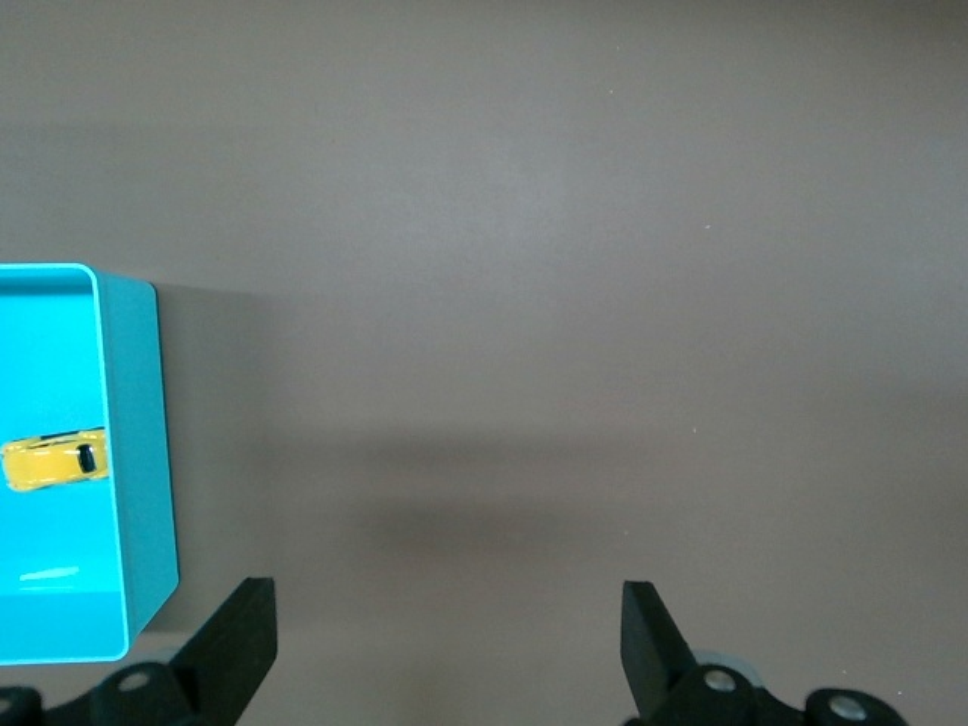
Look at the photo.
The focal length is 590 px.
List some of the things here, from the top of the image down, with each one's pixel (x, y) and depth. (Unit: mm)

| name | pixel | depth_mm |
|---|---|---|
| yellow toy car | [40, 462] | 523 |
| blue plastic bin | [85, 566] | 575 |

